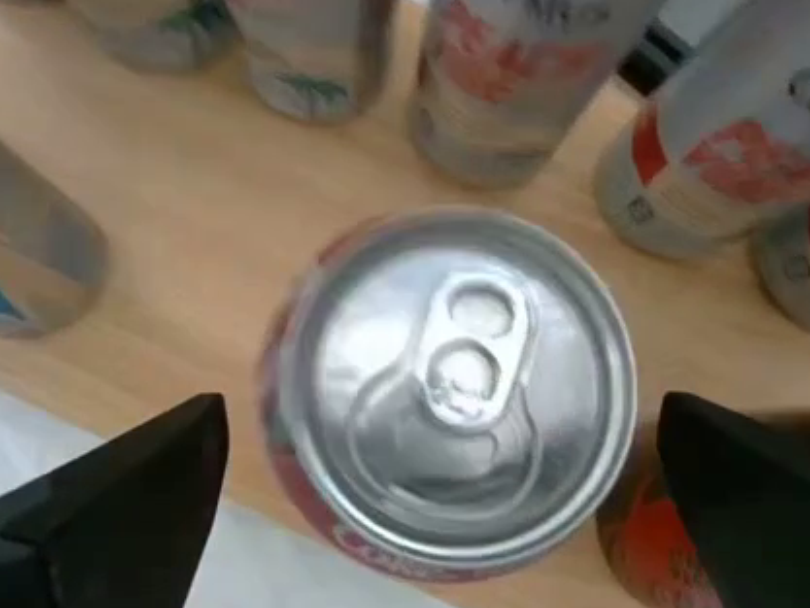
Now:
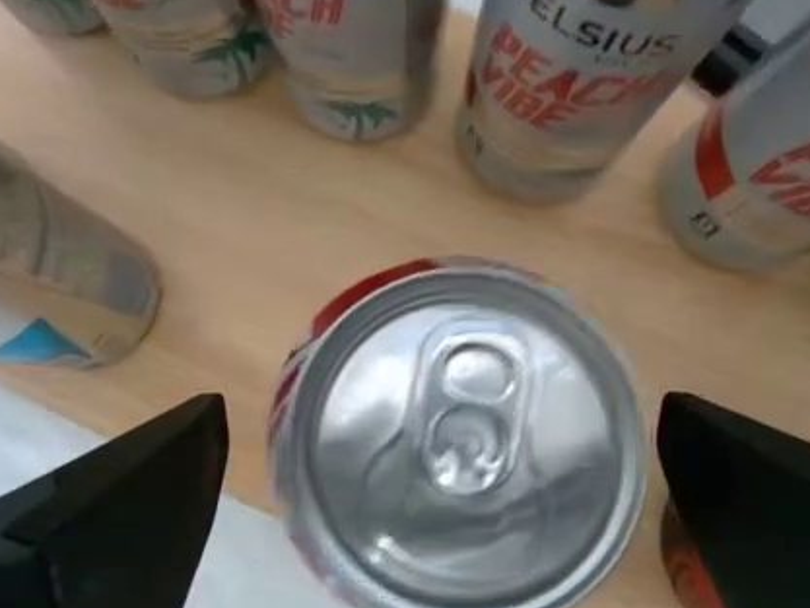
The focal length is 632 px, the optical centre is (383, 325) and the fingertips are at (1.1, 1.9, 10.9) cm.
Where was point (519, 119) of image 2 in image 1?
[468, 92]
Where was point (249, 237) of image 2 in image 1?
[201, 213]
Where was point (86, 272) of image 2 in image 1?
[26, 223]
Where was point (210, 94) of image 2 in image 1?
[165, 67]
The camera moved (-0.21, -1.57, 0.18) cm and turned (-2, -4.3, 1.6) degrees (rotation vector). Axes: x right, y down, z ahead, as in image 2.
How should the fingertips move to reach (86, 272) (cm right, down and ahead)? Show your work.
Match in image 1: (26, 223)
Lens distortion: small
Without the rotation = (26, 223) rotated by (2, 4.3, -1.6) degrees = (81, 214)
Shift in y = 214 - 272 = -58 px
Pixels from centre = 214 - 325 = -111 px
Depth = (focal length * move down - pixels from centre * move ahead) / shift = (632 * (-1.57) - (-111) * 0.18) / (-58) = (-992.24 - (-19.98)) / (-58) = -972.26 / (-58) = 16.8 cm
Right of the camera = (x - centre x) * depth / focal length = (86 - 383) * 16.8 / 632 = -7.9 cm
Down from the camera = (y - centre y) * depth / focal length = (272 - 325) * 16.8 / 632 = -1.4 cm
Offset = (right, down, depth) - fingertips = (-7.9, -1.4, 16.8) - (1.1, 1.9, 10.9) = (-9.0, -3.3, 5.9) cm
Would closing now pinch that exact spot? no
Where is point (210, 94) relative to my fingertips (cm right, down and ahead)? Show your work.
Match in image 1: (165, 67)
Lens distortion: small
Without the rotation = (165, 67) rotated by (2, 4.3, -1.6) degrees = (207, 53)
Shift in y = 53 - 94 = -41 px
Pixels from centre = 53 - 325 = -272 px
Depth = (focal length * move down - pixels from centre * move ahead) / shift = (632 * (-1.57) - (-272) * 0.18) / (-41) = (-992.24 - (-48.96)) / (-41) = -943.28 / (-41) = 23.0 cm
Right of the camera = (x - centre x) * depth / focal length = (210 - 383) * 23.0 / 632 = -6.3 cm
Down from the camera = (y - centre y) * depth / focal length = (94 - 325) * 23.0 / 632 = -8.4 cm
Offset = (right, down, depth) - fingertips = (-6.3, -8.4, 23.0) - (1.1, 1.9, 10.9) = (-7.4, -10.3, 12.1) cm
Would closing now pinch that exact spot? no
